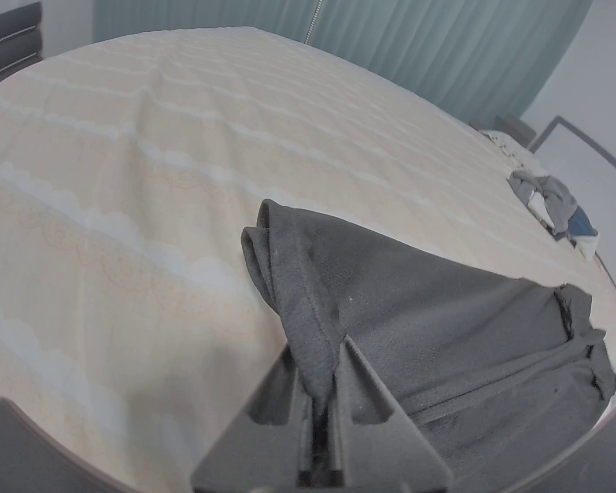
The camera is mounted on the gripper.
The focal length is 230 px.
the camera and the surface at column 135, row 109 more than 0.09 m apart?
yes
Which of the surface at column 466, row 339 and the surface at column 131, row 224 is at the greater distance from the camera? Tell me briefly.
The surface at column 466, row 339.
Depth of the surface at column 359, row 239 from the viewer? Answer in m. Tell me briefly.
0.141 m or so.
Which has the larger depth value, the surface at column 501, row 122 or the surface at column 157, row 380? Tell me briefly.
It's the surface at column 501, row 122.
